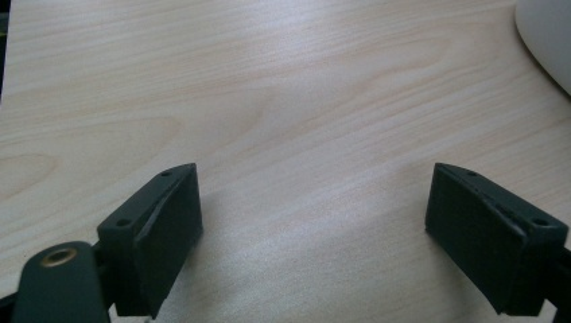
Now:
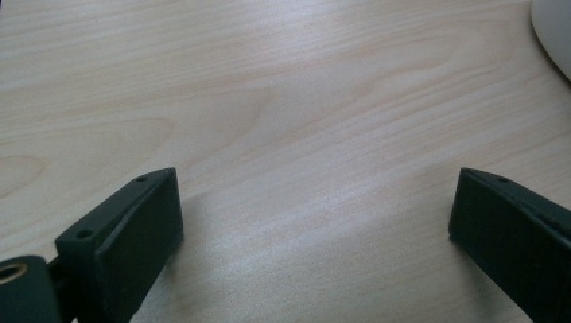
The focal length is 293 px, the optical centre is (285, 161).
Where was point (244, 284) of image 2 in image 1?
[251, 270]
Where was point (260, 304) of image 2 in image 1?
[267, 289]
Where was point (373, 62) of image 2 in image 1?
[369, 62]
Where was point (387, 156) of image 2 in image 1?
[384, 149]
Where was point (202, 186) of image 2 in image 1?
[209, 179]
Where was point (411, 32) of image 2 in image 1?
[404, 35]
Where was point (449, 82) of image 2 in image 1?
[440, 80]
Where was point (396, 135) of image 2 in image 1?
[392, 129]
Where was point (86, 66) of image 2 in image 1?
[95, 69]
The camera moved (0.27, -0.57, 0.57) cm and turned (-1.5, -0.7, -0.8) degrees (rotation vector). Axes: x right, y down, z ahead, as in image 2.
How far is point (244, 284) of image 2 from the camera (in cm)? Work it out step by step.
In image 1: (251, 270)
Lens distortion: small
Without the rotation = (251, 270) rotated by (1.5, 0.7, 0.8) degrees = (253, 261)
Parallax in y = 261 - 284 = -23 px
Pixels from centre = 261 - 161 = 100 px
Depth = (focal length * move down - pixels from centre * move ahead) / parallax = (293 * (-0.57) - 100 * 0.57) / (-23) = (-167.01 - 57) / (-23) = -224.01 / (-23) = 9.7 cm
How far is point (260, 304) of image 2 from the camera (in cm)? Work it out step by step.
In image 1: (267, 289)
Lens distortion: small
Without the rotation = (267, 289) rotated by (1.5, 0.7, 0.8) degrees = (269, 280)
Parallax in y = 280 - 304 = -24 px
Pixels from centre = 280 - 161 = 119 px
Depth = (focal length * move down - pixels from centre * move ahead) / parallax = (293 * (-0.57) - 119 * 0.57) / (-24) = (-167.01 - 67.83) / (-24) = -234.84 / (-24) = 9.8 cm
